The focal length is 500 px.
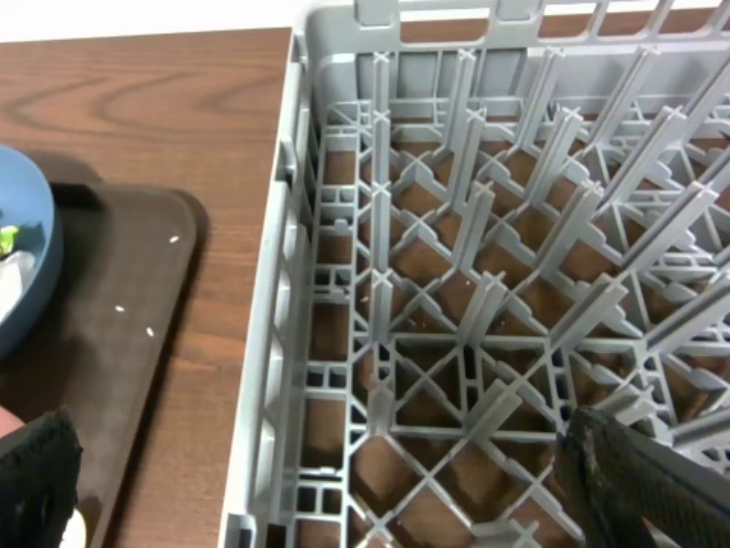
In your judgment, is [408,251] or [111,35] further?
[111,35]

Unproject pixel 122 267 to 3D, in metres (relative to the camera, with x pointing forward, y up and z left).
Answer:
(0.344, 0.005, 0.178)

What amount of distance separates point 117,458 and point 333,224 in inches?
8.05

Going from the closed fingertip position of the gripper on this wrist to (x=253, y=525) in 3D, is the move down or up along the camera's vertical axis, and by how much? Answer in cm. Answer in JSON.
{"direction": "down", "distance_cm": 6.3}

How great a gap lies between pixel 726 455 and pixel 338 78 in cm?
33.5

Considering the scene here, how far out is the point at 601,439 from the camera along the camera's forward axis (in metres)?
0.088

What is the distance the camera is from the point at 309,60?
331 mm

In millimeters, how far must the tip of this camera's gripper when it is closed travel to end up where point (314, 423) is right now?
201

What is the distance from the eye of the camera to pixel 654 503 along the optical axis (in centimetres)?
7.5

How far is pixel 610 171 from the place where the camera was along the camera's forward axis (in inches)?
14.55

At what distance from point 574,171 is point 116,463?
0.355m

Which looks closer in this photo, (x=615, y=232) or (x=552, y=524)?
(x=552, y=524)

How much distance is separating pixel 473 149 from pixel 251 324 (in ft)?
0.574

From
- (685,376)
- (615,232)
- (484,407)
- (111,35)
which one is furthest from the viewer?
(111,35)

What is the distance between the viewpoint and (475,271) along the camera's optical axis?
326 mm

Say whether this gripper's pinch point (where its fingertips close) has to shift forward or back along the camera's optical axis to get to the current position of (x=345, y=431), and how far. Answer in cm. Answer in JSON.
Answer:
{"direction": "forward", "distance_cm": 18.0}

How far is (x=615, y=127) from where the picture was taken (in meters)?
0.368

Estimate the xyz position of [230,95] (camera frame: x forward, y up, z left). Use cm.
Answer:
(43.2, 16.1, 12.1)

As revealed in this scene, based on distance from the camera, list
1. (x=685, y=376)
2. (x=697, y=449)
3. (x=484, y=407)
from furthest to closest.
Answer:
(x=685, y=376)
(x=697, y=449)
(x=484, y=407)

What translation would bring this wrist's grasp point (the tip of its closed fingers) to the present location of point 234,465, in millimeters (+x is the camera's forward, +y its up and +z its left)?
(92, -39, 40)

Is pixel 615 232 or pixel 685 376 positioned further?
pixel 615 232

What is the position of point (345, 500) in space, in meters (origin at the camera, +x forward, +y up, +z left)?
(0.258, -0.118, 0.010)

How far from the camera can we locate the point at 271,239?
0.238 meters

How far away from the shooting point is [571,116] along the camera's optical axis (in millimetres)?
284

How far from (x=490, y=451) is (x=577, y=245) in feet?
0.495

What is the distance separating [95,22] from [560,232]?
476 mm

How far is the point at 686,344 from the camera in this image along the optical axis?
0.299 metres
